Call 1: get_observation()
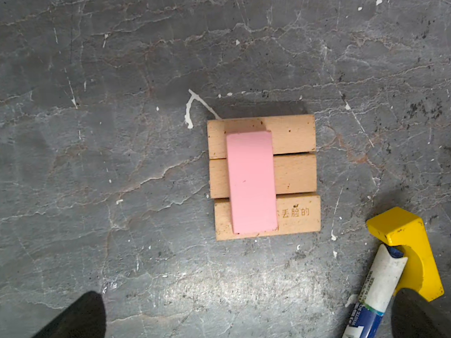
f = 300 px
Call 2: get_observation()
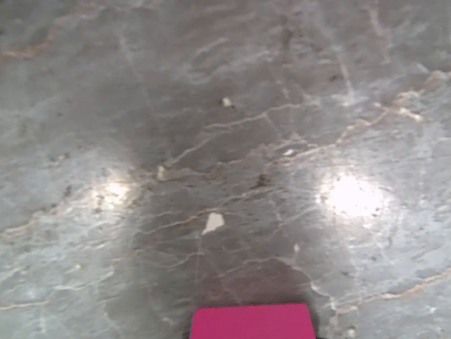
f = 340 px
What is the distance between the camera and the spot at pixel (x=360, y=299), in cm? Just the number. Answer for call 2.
9.2
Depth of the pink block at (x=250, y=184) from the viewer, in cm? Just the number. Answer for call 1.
18.8
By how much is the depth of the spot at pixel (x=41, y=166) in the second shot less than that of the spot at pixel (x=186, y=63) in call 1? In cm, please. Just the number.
12.4
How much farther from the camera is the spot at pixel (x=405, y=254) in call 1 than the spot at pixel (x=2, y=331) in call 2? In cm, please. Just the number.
12.2
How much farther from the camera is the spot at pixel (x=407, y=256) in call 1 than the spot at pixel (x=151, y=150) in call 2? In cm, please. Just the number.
13.7
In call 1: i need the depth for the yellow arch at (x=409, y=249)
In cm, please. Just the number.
20.8
